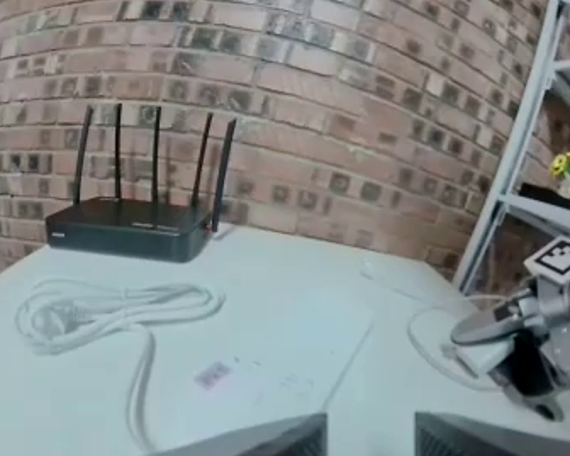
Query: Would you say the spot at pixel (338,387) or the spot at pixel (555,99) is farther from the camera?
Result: The spot at pixel (555,99)
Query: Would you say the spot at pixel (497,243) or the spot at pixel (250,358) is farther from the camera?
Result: The spot at pixel (497,243)
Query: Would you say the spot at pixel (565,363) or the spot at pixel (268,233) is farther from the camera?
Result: The spot at pixel (268,233)
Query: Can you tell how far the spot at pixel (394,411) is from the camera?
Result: 0.162 m
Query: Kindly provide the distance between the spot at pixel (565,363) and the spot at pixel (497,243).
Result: 0.669 m
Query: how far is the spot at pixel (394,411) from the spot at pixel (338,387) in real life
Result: 0.054 m
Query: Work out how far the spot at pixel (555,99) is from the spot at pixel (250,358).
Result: 1.032 m
